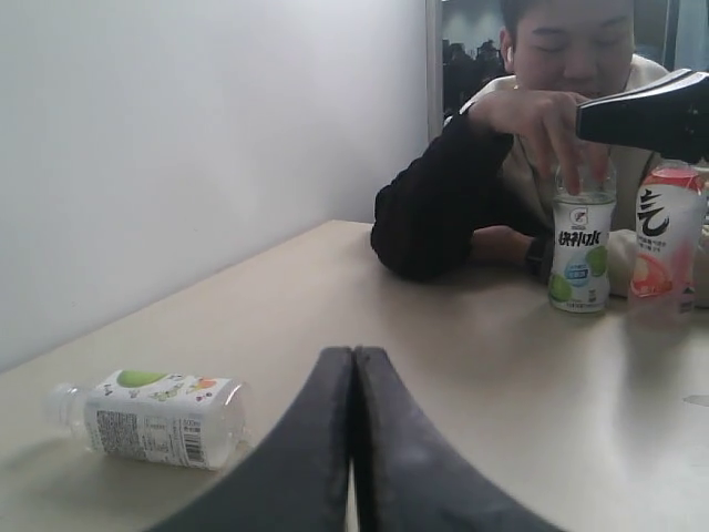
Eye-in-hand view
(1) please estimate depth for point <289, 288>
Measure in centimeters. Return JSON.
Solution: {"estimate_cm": 81.3}
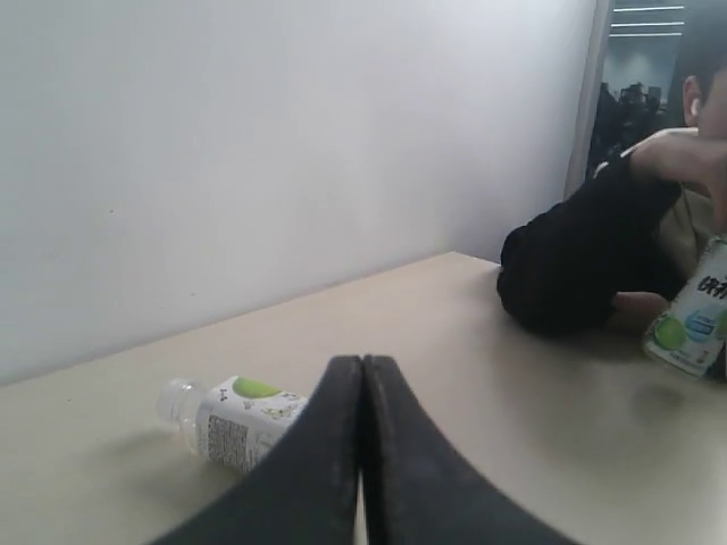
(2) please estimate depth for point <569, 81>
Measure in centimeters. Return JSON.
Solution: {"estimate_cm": 132.2}
